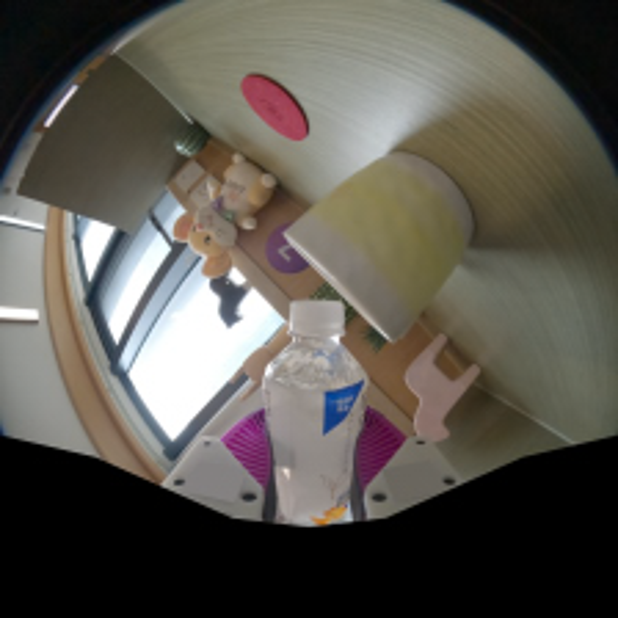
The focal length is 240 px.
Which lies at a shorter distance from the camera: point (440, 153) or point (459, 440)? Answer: point (440, 153)
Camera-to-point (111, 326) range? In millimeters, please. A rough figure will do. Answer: approx. 1440 mm
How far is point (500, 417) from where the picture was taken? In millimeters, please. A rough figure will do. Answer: approx. 262 mm
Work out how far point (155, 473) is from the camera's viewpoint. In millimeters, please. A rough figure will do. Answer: approx. 934 mm
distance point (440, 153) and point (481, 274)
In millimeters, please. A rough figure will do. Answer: approx. 100 mm
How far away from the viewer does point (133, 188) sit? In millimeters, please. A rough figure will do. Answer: approx. 507 mm
